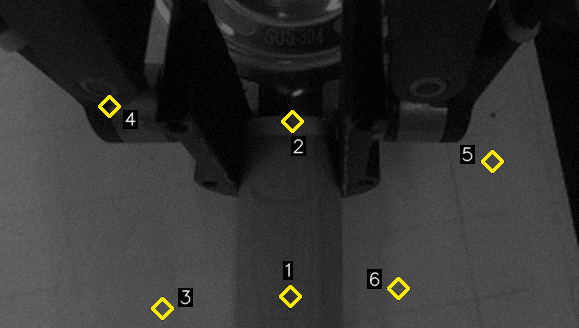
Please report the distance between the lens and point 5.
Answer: Roughly 107 millimetres.
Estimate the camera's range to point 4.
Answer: Roughly 78 millimetres.
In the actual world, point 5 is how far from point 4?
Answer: Roughly 87 millimetres.
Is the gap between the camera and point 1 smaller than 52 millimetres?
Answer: No.
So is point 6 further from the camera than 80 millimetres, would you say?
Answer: Yes.
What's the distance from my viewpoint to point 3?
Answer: Roughly 113 millimetres.
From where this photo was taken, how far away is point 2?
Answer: Roughly 89 millimetres.
